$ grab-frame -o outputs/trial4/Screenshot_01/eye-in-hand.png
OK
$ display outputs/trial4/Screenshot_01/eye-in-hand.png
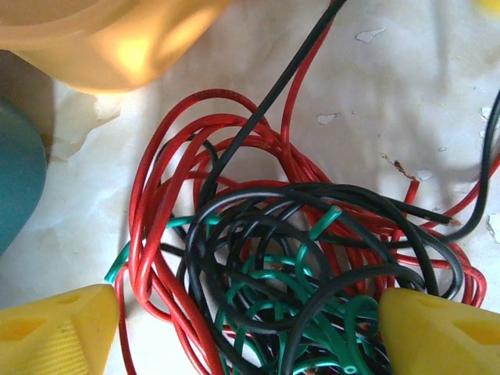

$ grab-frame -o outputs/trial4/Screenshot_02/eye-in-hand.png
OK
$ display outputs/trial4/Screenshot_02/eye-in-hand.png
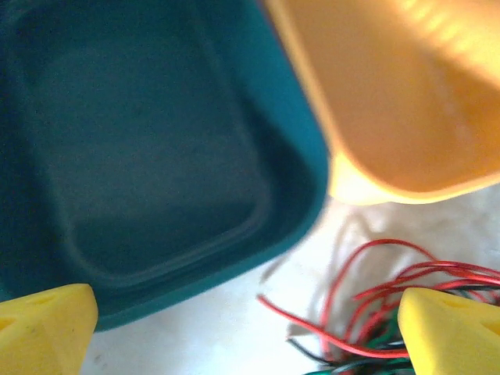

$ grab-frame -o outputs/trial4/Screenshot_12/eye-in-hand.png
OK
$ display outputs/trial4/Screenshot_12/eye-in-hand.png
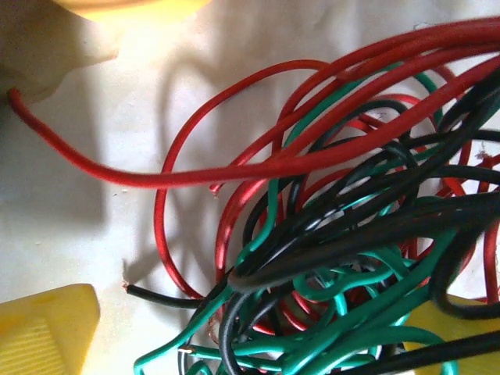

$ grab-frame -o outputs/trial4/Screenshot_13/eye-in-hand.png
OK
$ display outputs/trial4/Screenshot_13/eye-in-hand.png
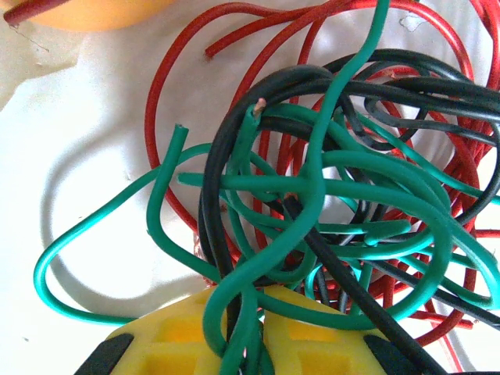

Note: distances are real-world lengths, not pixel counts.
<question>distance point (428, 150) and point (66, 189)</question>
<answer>14.1 centimeters</answer>
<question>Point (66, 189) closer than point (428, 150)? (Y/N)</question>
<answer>Y</answer>
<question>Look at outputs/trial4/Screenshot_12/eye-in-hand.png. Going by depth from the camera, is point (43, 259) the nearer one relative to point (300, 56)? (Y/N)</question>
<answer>Y</answer>
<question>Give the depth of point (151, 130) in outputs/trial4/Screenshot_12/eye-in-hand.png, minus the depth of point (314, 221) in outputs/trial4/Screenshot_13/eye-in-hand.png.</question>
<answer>5.0 centimeters</answer>
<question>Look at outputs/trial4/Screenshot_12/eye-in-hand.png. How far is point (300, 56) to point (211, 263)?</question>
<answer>9.0 centimeters</answer>
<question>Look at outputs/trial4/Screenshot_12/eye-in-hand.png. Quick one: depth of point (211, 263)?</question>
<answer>11.5 centimeters</answer>
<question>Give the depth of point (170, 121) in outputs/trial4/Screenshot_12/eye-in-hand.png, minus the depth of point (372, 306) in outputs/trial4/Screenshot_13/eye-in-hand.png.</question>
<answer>5.2 centimeters</answer>
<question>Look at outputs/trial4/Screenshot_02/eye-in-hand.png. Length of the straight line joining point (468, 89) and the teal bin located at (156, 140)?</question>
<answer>24.0 centimeters</answer>
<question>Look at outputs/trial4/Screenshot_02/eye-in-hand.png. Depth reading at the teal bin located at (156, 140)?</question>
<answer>20.5 centimeters</answer>
